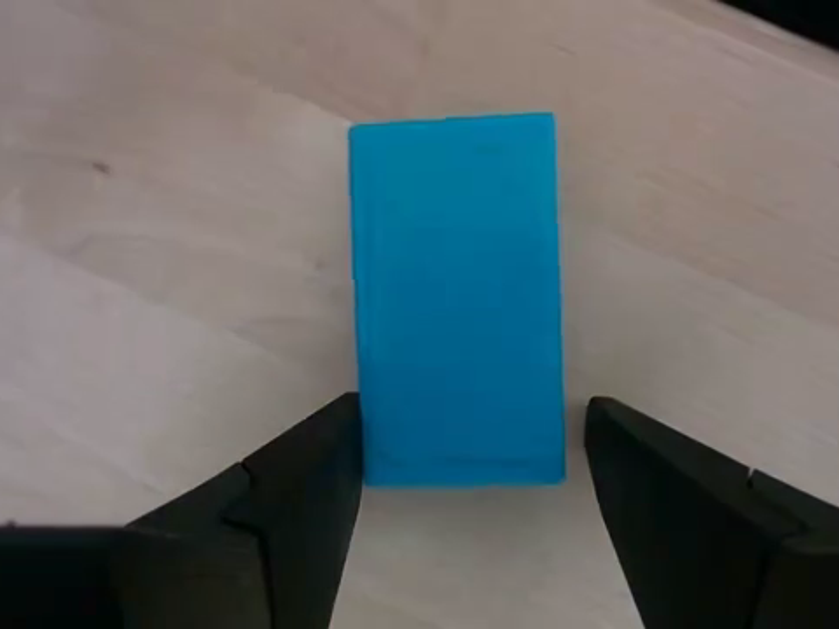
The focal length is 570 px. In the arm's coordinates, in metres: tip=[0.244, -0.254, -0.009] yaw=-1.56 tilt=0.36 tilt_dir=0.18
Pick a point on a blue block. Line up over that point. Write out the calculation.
Blue block: pixel (457, 296)
Where the gripper would land: (475, 419)
Error right in the image ~ -0.004 m
Error up in the image ~ 0.023 m
Image right, in the arm's axes = (cos(yaw), sin(yaw)) = (cos(-1.56), sin(-1.56)) = (0.011, -1.000)
Image up, in the arm's axes = (-sin(yaw), cos(yaw)) = (1.000, 0.011)
Move = error right * image right + error up * image up = -0.004 * (0.011, -1.000) + 0.023 * (1.000, 0.011) = (0.023, 0.004) m
Goal = tip + move = (0.244, -0.254) + (0.023, 0.004) = (0.267, -0.250) m
Distance to move = sqrt(0.023**2 + 0.004**2) = 0.023 m
Lined up before the move (within 0.02 m)? 0.023 >= 0.02, so no
